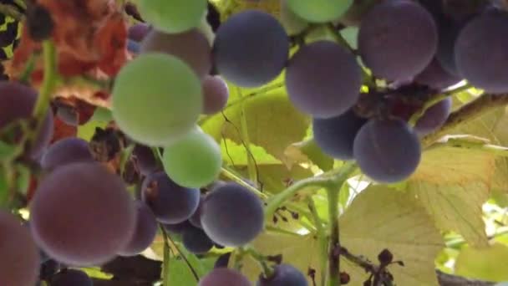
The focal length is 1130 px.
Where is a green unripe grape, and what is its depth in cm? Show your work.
Pixel: (156, 99)
Edges: (135, 140), (177, 58)
Size in pixels = sqrt((177 - 135)**2 + (140 - 58)**2) = 92 px
Actual size ~ 1.4 cm
Depth = focal length * actual size / size in pixels = 1130 * 1.4 / 92 = 17.2 cm
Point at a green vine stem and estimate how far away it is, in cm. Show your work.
Pixel: (46, 86)
Edges: (32, 140), (52, 42)
Size in pixels = sqrt((52 - 32)**2 + (140 - 42)**2) = 100 px
Actual size ~ 1.6 cm
Depth = focal length * actual size / size in pixels = 1130 * 1.6 / 100 = 18.1 cm
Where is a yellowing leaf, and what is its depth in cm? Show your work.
Pixel: (454, 189)
Edges: (439, 148), (475, 244)
Size in pixels = sqrt((475 - 439)**2 + (244 - 148)**2) = 103 px
Actual size ~ 3.4 cm
Depth = focal length * actual size / size in pixels = 1130 * 3.4 / 103 = 37.3 cm
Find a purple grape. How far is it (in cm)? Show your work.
Pixel: (82, 214)
Edges: (30, 207), (134, 222)
Size in pixels = sqrt((134 - 30)**2 + (222 - 207)**2) = 105 px
Actual size ~ 1.6 cm
Depth = focal length * actual size / size in pixels = 1130 * 1.6 / 105 = 17.2 cm
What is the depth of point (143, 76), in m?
0.174
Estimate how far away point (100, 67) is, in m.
0.201
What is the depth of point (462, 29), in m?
0.202
